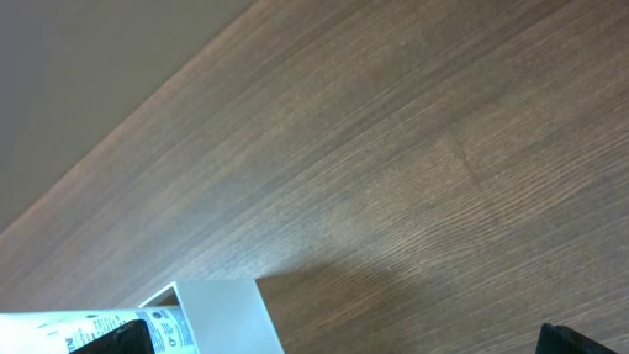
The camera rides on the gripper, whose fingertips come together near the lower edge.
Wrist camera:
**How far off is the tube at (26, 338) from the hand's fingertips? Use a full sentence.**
The tube at (26, 338) is located 24.7cm from the end effector's fingertips.

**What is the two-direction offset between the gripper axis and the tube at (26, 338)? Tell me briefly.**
Shift 19.7cm to the left and 10.5cm down.

